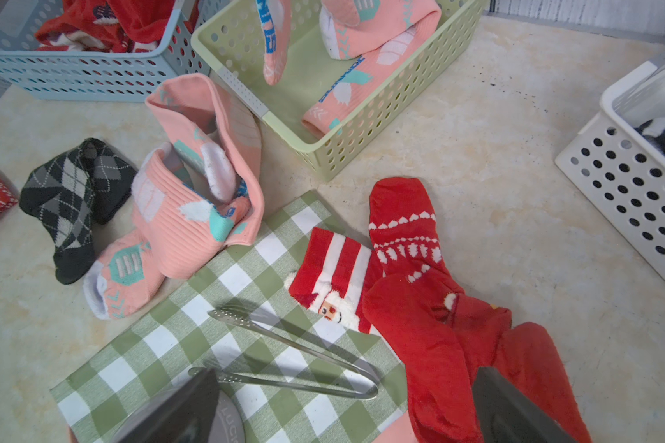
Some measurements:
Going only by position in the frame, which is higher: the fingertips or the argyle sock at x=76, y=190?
The argyle sock at x=76, y=190 is higher in the frame.
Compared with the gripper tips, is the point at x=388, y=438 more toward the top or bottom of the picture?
The point at x=388, y=438 is nearer the bottom of the picture than the gripper tips.
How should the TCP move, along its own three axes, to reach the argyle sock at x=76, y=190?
The TCP reaches the argyle sock at x=76, y=190 after a tool-frame translation of 34.1 cm to the left, 2.3 cm down and 24.5 cm forward.
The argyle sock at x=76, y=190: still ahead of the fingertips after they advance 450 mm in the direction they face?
nope
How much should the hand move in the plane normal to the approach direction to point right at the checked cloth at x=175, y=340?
You'd move 18.0 cm to the left and 13.3 cm down.
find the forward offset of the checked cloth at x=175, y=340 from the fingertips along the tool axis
Close to 12.9 cm.
